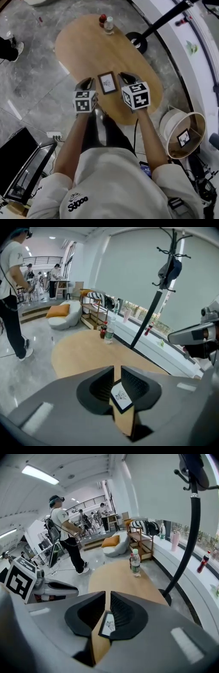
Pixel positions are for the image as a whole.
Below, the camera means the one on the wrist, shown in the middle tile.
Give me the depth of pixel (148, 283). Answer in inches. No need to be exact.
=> 28 in.
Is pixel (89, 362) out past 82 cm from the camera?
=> No.
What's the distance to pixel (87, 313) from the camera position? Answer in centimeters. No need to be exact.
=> 181 cm.
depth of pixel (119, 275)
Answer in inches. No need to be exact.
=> 38 in.
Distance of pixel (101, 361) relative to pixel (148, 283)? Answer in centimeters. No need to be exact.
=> 122 cm.
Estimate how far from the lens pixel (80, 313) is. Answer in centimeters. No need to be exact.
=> 132 cm.
